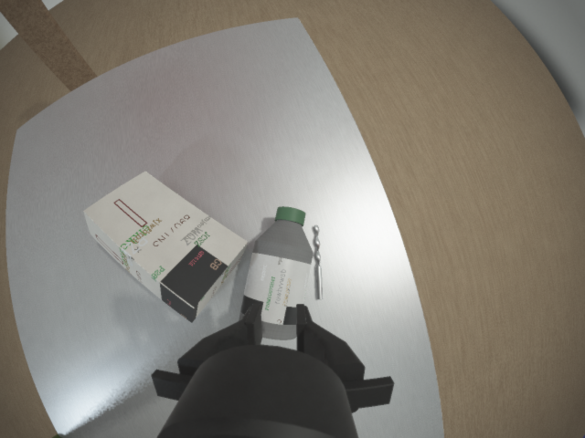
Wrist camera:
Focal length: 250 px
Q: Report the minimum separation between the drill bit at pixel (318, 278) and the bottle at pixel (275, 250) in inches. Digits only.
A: 0.6
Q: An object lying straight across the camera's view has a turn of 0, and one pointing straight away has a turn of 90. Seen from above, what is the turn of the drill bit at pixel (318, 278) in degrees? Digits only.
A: 88
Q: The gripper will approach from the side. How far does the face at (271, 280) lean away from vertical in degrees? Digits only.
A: 78
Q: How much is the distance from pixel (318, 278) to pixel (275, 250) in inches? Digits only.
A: 3.0
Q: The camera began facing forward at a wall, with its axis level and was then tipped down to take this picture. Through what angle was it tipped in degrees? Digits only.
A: 78
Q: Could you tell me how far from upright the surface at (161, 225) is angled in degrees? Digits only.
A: 52
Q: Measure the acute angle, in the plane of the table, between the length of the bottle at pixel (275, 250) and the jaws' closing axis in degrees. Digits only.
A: 78
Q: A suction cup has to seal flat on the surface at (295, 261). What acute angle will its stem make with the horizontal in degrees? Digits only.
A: 65
